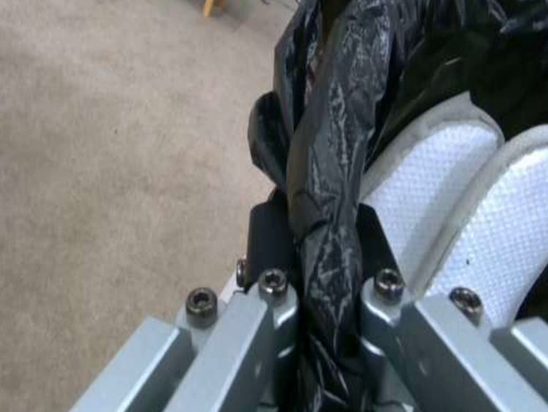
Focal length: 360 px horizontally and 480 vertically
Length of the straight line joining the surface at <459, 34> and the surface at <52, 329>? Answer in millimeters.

622 millimeters.

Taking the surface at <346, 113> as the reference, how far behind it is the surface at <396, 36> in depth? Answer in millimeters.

24 millimeters.

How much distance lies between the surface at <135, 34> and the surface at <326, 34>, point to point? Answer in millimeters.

1291 millimeters.

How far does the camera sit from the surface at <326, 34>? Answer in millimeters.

133 millimeters.

